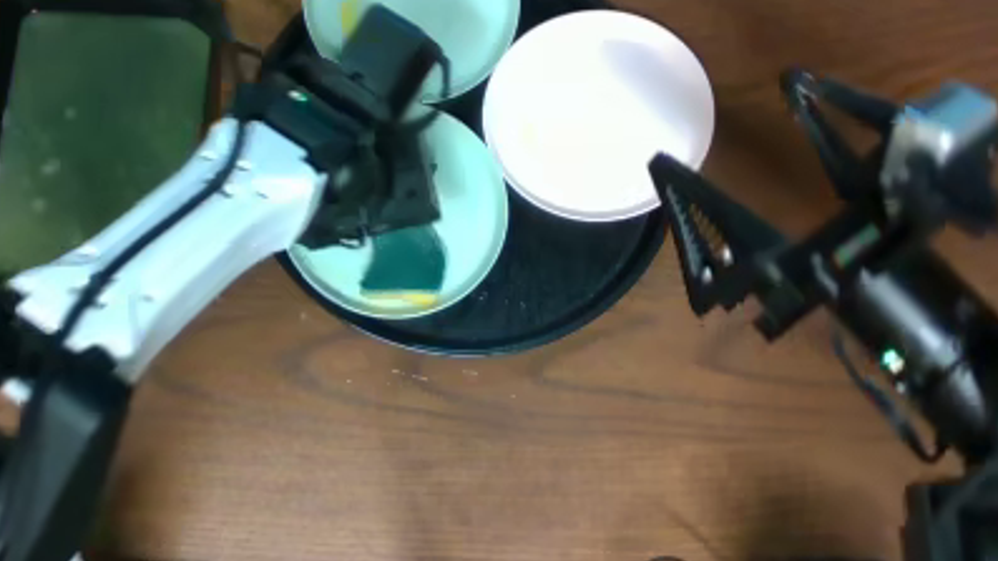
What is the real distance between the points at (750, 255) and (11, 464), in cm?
32.4
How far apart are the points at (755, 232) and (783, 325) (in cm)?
5.9
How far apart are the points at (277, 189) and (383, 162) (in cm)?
19.2
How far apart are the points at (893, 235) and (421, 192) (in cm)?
31.5
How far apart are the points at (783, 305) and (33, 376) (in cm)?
34.8
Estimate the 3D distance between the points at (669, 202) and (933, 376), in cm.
13.9
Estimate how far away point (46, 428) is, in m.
0.43
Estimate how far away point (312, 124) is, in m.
0.60
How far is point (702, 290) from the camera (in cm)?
54.7
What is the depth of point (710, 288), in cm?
54.2
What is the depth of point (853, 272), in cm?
50.5
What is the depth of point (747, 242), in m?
0.51
